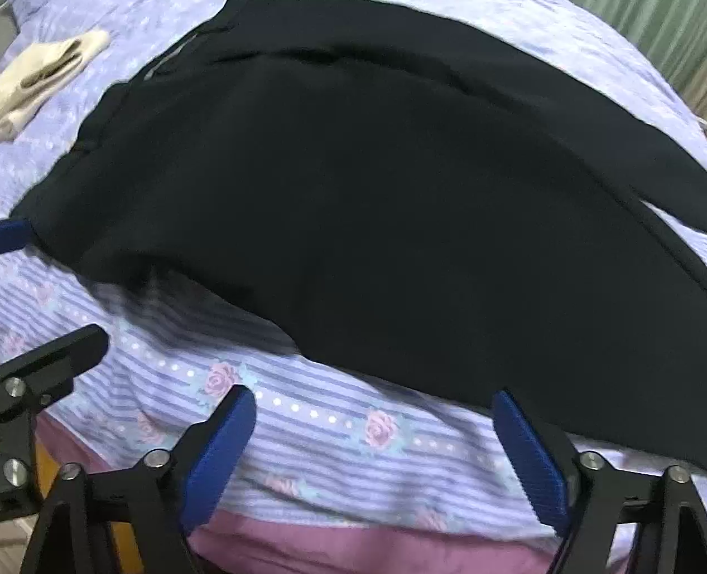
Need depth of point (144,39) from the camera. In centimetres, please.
35.2 centimetres
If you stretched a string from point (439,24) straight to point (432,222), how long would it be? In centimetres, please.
32.5 centimetres
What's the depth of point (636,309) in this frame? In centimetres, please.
17.9 centimetres
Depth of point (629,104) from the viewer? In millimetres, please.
341 millimetres
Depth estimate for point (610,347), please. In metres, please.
0.169 metres
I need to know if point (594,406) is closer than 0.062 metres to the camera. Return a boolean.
False
